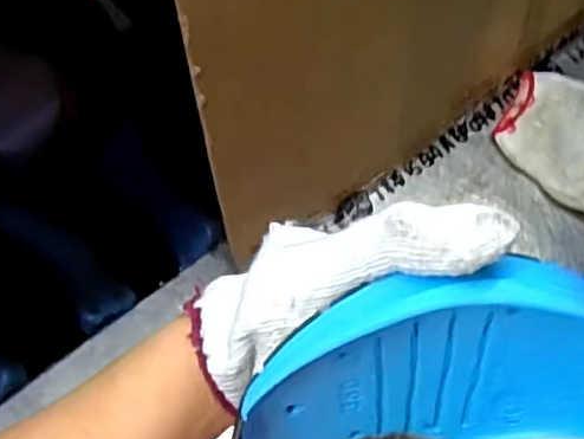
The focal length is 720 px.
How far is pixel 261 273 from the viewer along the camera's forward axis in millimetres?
265

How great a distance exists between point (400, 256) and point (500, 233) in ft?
0.11

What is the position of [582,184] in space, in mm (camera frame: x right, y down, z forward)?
(236, -28, 574)

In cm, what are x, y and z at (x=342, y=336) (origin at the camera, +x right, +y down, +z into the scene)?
(1.8, 4.2, 25.1)

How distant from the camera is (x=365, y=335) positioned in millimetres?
252

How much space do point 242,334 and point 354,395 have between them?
0.05 m

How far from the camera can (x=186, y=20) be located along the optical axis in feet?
1.07

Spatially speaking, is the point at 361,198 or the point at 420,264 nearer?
the point at 420,264

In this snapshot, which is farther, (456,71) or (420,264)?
(456,71)

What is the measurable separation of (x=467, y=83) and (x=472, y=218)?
36.5cm

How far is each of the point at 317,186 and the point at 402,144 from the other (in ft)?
0.30

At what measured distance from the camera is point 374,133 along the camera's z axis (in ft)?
1.68

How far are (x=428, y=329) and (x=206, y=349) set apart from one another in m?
0.09

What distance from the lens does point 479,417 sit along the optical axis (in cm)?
28.4

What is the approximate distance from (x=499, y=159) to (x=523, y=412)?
0.35 m

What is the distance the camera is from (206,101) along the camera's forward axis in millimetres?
374

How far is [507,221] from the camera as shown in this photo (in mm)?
230

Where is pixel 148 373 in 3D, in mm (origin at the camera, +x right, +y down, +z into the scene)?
(-56, 61, 282)

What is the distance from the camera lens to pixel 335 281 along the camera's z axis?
0.25 meters

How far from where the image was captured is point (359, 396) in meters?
0.27
